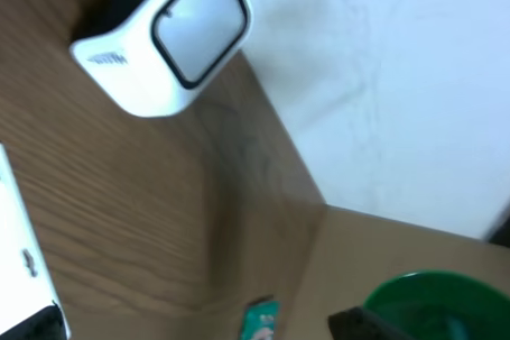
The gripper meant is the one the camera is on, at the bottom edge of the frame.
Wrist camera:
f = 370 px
Fingertips to the white scanner at x=163, y=57, what's the distance, in m? Just the number. -> 0.218
